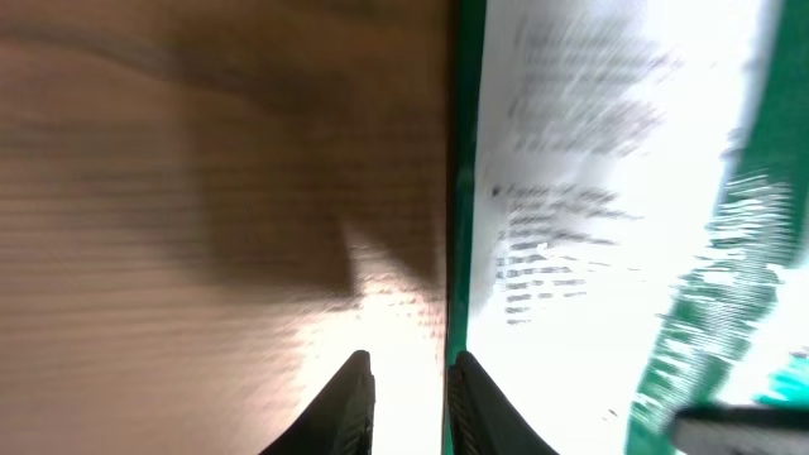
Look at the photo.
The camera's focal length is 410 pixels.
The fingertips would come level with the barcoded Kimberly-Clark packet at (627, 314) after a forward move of 1.0 inches.
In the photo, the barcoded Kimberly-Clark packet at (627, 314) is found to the right of the gripper.
